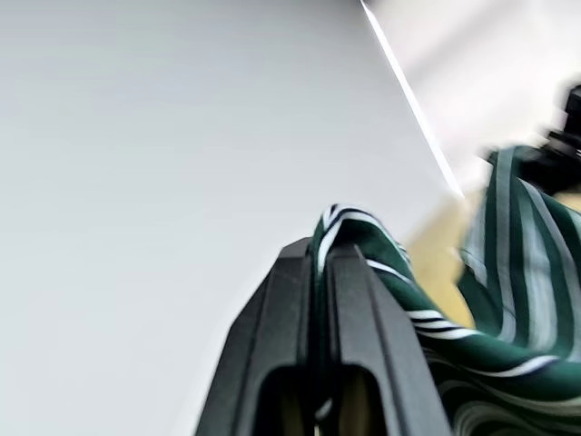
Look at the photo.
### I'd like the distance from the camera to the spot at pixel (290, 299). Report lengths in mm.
64 mm

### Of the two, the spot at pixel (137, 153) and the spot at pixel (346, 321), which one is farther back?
the spot at pixel (137, 153)

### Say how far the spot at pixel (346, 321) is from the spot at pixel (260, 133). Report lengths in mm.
811 mm

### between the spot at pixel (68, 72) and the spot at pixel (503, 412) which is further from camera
the spot at pixel (68, 72)

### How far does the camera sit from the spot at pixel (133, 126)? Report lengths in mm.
582 mm

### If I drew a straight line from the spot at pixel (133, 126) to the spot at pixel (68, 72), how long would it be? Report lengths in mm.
139 mm

